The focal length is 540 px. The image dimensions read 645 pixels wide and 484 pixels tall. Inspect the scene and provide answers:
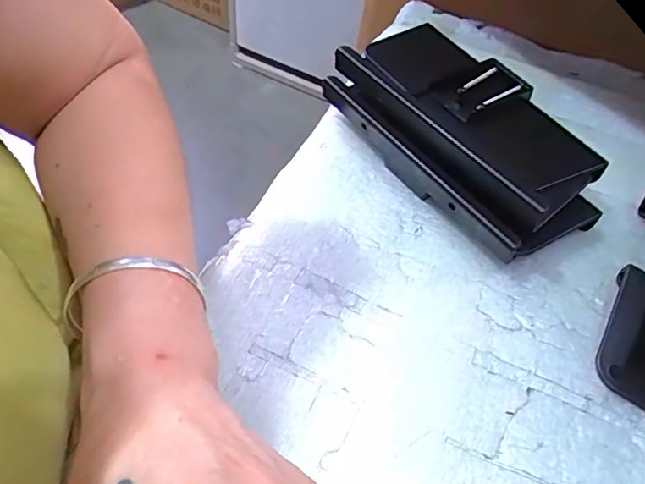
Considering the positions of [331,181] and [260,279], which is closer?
[260,279]

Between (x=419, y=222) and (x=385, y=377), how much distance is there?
103mm

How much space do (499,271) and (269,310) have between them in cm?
13.1

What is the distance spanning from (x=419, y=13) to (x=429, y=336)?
12.31 inches

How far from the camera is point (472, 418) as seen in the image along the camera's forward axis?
0.26 metres

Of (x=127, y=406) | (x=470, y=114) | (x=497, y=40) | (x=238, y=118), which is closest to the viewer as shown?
(x=127, y=406)

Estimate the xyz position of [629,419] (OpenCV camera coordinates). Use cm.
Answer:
(14.8, 8.6, 26.3)

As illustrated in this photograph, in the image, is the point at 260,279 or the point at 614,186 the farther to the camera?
the point at 614,186

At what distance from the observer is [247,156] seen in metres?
1.92

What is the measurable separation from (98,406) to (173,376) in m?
0.03

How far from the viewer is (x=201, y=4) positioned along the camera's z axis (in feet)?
5.86

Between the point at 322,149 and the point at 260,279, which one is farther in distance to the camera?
the point at 322,149

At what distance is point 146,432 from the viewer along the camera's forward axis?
17.0 cm

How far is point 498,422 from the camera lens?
25.8 cm

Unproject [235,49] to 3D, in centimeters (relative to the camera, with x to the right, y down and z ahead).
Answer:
(-27.2, -60.5, 170.9)

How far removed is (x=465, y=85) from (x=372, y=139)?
0.224 feet

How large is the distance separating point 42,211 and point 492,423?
0.806 ft

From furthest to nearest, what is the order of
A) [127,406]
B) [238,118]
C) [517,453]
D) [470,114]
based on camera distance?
[238,118]
[470,114]
[517,453]
[127,406]

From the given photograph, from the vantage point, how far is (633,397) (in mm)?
270

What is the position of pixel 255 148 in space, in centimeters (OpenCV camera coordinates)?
(-23.1, -32.1, 186.6)

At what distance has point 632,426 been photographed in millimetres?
262

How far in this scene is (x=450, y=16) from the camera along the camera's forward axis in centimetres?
46.8

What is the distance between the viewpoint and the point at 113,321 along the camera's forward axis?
20.1 cm
